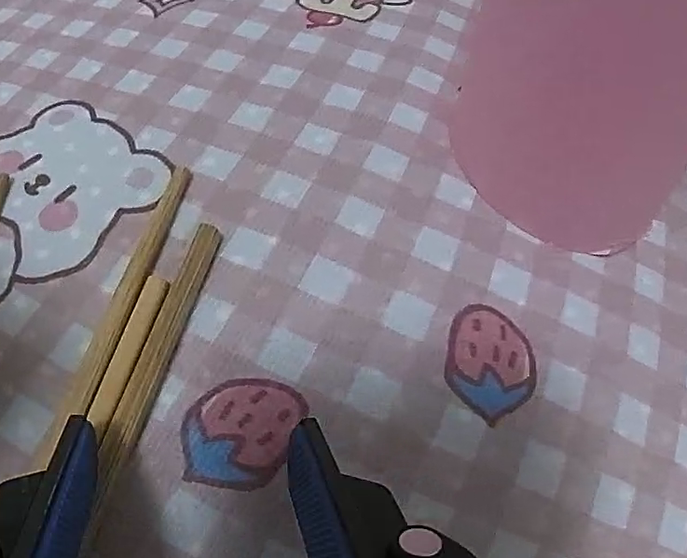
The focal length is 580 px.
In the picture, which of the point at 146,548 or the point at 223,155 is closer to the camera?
the point at 146,548

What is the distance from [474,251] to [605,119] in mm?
54

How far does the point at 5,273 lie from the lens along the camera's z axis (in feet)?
0.467

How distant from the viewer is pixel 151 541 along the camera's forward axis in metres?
0.112

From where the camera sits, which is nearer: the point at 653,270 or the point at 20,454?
the point at 20,454

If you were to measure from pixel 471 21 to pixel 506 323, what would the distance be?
146 millimetres

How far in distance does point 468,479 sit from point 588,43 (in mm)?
104

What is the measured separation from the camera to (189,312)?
0.143 meters

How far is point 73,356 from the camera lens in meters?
0.132

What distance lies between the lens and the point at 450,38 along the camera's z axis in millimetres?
223

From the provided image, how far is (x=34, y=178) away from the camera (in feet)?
0.531

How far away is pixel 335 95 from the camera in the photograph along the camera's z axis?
0.639ft

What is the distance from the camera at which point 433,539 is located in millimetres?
83

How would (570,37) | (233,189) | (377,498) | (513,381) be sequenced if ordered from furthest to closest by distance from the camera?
(233,189)
(513,381)
(570,37)
(377,498)

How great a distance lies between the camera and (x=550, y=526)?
0.411ft

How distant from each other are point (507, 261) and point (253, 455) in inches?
3.56

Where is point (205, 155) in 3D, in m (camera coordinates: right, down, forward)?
(-0.042, -0.039, 0.173)

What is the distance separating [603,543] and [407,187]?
4.52 inches

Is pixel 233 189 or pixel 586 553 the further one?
pixel 233 189

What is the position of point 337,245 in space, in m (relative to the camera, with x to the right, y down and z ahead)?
(-0.001, -0.009, 0.160)

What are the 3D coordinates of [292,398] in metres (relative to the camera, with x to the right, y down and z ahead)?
(-0.012, 0.028, 0.135)

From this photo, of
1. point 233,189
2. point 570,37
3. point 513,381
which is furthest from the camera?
point 233,189
